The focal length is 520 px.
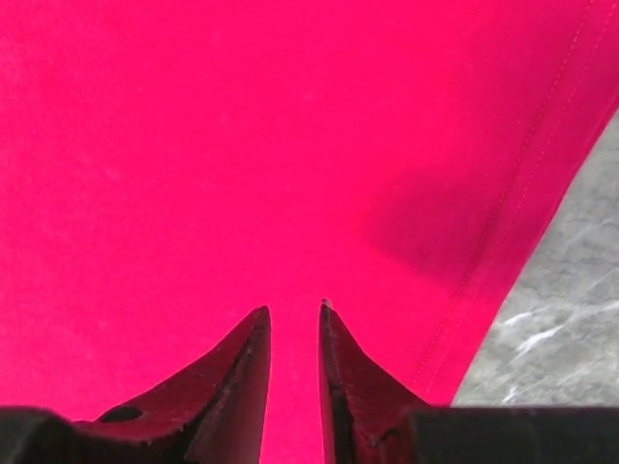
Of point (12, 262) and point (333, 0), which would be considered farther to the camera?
point (12, 262)

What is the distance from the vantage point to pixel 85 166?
0.181 metres

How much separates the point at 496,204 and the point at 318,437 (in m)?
0.140

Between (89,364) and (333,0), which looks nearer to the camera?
(333,0)

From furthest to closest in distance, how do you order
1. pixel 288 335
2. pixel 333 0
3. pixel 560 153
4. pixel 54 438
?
1. pixel 288 335
2. pixel 560 153
3. pixel 333 0
4. pixel 54 438

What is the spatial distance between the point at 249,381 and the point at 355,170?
0.288 feet

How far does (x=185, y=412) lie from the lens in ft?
0.248

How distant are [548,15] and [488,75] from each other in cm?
2.4

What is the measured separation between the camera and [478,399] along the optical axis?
0.236m

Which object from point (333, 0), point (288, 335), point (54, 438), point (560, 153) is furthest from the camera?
point (288, 335)

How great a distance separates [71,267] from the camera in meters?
0.200

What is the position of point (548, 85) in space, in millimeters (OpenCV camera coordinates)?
(78, -48, 168)

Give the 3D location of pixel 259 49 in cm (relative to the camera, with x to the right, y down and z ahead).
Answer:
(-1.5, -5.7, 16.3)

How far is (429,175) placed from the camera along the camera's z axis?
0.601ft

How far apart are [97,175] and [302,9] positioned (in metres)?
0.090

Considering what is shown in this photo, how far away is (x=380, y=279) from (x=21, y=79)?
0.143 metres

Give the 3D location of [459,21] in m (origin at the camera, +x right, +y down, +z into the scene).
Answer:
(0.046, -0.064, 0.159)

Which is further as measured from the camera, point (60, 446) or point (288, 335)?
point (288, 335)

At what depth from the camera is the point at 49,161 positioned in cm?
18.0

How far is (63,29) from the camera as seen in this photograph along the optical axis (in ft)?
0.524

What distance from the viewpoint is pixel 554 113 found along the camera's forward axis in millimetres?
173

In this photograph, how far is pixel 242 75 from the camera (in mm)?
166
